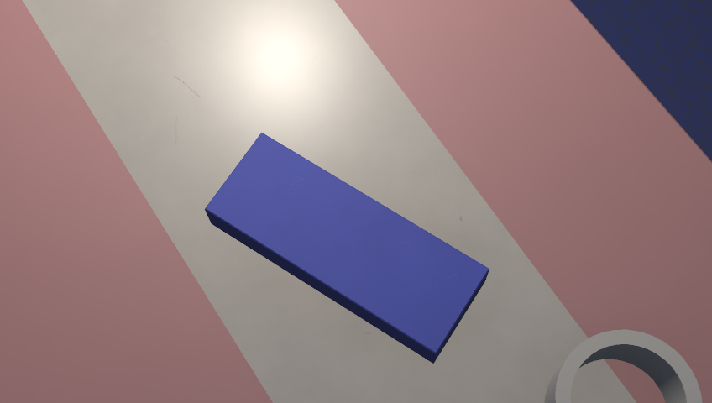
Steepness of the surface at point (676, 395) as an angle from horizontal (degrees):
90
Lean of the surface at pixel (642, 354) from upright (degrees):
0
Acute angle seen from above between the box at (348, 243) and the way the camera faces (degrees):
54
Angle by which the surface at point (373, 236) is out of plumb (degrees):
90
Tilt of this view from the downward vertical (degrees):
21
